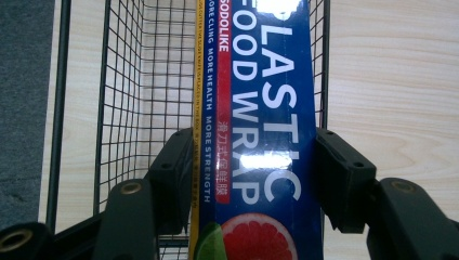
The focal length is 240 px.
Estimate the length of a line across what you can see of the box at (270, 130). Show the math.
Physical size ≈ 4.6 cm
Opposite edges: (194, 130), (315, 130)
Apparent size = 315 − 194 = 121 px
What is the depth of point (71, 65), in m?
0.220
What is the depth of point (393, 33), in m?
0.245
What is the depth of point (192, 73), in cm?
23.2
